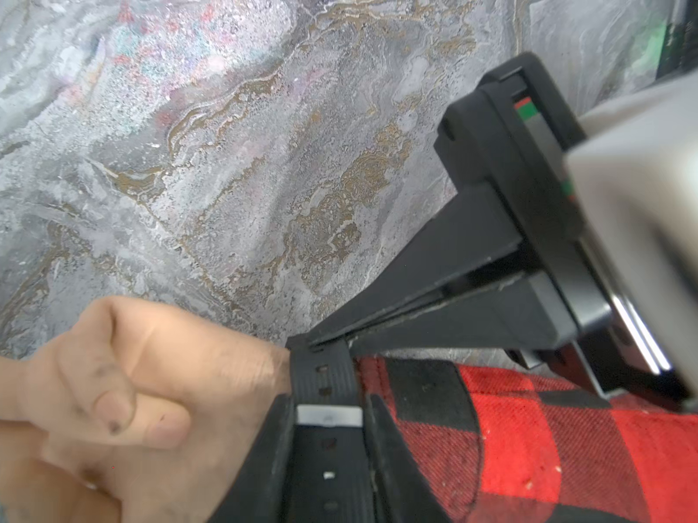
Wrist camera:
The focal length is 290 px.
**Judging from the image, how far is the surface at (180, 227) from the surface at (521, 208)? No need to be exact. Don't use digits.**
one hundred eighty millimetres

**Along the viewing direction, how far away is the surface at (522, 246)? No need to be exact. Don't use digits.**
eighty-four millimetres

**Which of these is closer to the viewer: the surface at (521, 208) or the surface at (180, 227)?**
the surface at (521, 208)

**Which one is deeper in the image, the surface at (495, 32) or the surface at (672, 394)?**
the surface at (495, 32)

**Find the depth of the surface at (425, 28). No need to be exact. Don't use digits.**
two hundred seven millimetres

